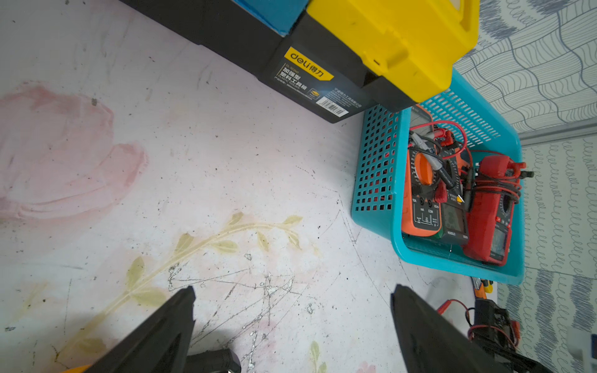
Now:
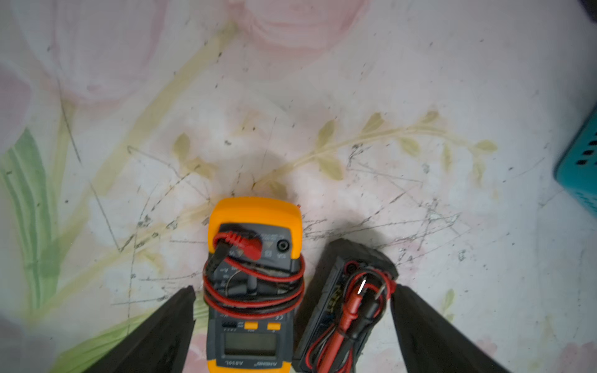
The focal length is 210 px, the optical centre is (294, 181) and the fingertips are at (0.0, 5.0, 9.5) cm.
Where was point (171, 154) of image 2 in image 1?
out of view
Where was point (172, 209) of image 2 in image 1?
out of view
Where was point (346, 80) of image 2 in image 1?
[144, 220]
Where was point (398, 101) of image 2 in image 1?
[202, 217]
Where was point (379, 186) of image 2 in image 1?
[209, 290]
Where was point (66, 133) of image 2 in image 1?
out of view
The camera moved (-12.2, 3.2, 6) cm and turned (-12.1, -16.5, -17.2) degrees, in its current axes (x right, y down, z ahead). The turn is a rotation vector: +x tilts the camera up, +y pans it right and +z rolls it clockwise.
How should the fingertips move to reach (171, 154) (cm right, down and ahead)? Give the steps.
Same point in image 1: out of view, so can't triangulate
Estimated depth ≈ 15.9 cm
Right of the camera ≈ -9.4 cm
Down from the camera ≈ -1.9 cm
Offset = (right, down, depth) − fingertips = (-9.4, -1.9, 15.9) − (0.0, 5.0, 9.5) = (-9.4, -6.9, 6.4) cm
If I closed now, would that point be between the fingertips? no
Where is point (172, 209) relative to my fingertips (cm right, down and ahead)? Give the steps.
Same point in image 1: out of view, so can't triangulate
Estimated depth ≈ 16.7 cm
Right of the camera = (x − centre x) × depth / focal length = (172 − 294) × 16.7 / 210 = -9.7 cm
Down from the camera = (y − centre y) × depth / focal length = (209 − 181) × 16.7 / 210 = 2.2 cm
Offset = (right, down, depth) − fingertips = (-9.7, 2.2, 16.7) − (0.0, 5.0, 9.5) = (-9.7, -2.8, 7.2) cm
If I closed now, would that point be between the fingertips? no
